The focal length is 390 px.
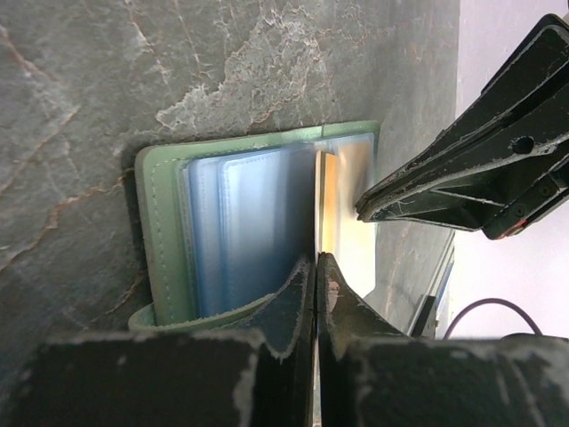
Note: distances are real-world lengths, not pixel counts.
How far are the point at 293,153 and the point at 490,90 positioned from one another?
105mm

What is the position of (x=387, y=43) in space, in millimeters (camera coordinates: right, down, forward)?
(68, -113, 249)

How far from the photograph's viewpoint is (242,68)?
0.129m

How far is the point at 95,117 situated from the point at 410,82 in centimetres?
27.6

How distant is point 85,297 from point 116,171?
0.030 metres

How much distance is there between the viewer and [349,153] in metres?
0.198

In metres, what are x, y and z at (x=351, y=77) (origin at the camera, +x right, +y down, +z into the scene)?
(0.036, -0.073, 0.204)

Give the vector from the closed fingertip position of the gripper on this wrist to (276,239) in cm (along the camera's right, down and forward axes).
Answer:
(-1.6, -0.9, -0.4)

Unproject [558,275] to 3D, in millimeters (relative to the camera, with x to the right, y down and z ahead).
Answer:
(435, 98, 567)

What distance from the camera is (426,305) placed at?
1.483 feet

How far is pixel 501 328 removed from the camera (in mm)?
644

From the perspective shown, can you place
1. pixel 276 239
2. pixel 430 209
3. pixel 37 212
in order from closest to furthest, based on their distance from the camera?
pixel 37 212 → pixel 276 239 → pixel 430 209

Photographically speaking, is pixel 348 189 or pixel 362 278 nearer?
pixel 348 189

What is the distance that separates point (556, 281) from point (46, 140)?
700mm

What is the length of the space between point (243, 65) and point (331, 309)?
0.085 metres

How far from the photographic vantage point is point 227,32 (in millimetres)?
121

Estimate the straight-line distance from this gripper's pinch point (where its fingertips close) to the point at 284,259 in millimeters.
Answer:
13

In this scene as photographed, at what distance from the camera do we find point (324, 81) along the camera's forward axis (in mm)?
179

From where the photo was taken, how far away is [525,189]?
189 millimetres

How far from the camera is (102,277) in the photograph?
0.308ft

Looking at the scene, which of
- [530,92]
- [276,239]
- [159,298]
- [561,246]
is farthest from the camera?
[561,246]

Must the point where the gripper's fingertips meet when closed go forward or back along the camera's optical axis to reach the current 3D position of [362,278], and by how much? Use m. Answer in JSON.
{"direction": "forward", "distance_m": 0.076}

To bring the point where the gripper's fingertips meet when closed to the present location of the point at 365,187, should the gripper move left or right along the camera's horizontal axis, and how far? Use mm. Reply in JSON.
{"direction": "right", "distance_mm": 34}

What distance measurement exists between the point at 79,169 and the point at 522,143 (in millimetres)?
174

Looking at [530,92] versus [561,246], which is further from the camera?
[561,246]

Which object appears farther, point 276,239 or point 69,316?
point 276,239

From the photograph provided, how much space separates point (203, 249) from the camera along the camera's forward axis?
4.48 inches
